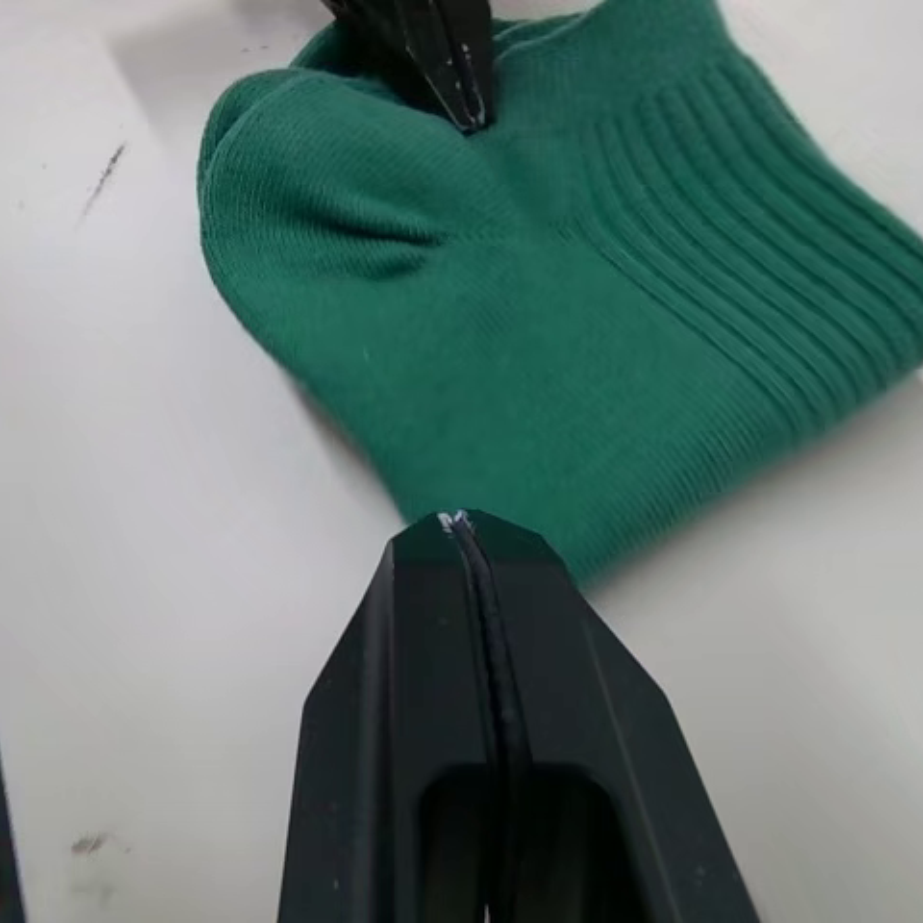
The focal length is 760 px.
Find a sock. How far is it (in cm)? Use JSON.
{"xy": [572, 316], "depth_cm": 13.0}
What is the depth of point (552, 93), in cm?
15.0
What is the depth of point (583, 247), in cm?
13.8
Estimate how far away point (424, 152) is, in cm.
13.9
